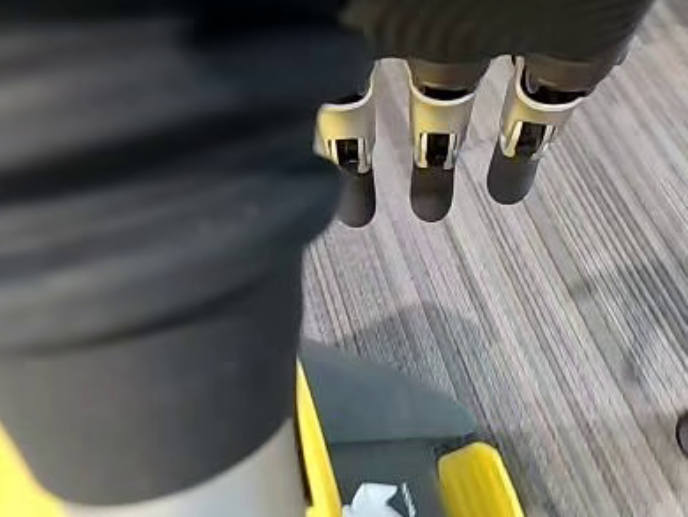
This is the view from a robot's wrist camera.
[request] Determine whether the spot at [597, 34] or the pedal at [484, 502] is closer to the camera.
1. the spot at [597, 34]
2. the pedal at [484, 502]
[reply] 1
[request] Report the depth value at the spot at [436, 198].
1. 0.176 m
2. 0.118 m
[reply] 1
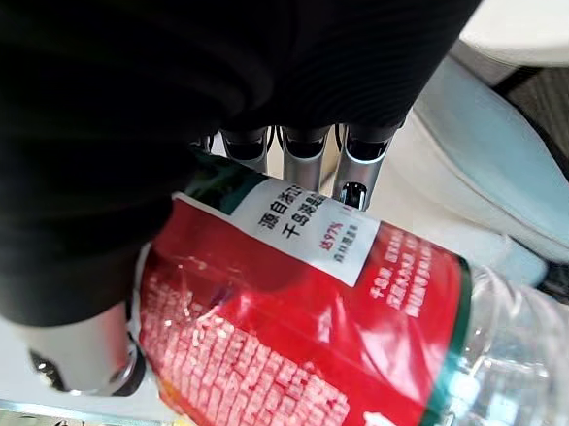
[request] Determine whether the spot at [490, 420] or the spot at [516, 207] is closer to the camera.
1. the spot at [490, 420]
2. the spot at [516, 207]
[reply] 1
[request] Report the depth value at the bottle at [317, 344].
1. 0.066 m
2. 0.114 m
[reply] 1
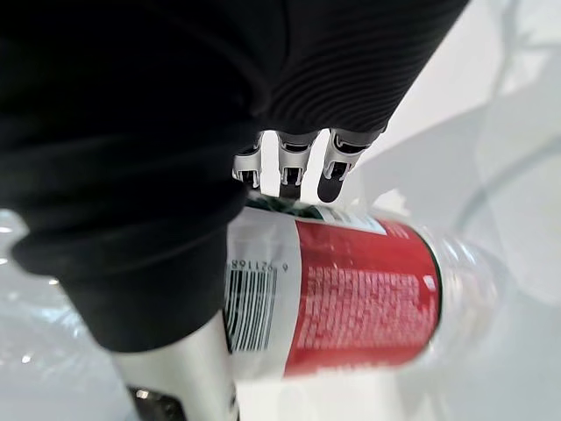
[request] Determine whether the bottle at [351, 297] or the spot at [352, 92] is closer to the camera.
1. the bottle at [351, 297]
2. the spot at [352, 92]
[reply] 2
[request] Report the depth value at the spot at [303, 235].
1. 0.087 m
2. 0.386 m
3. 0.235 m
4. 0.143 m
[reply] 1
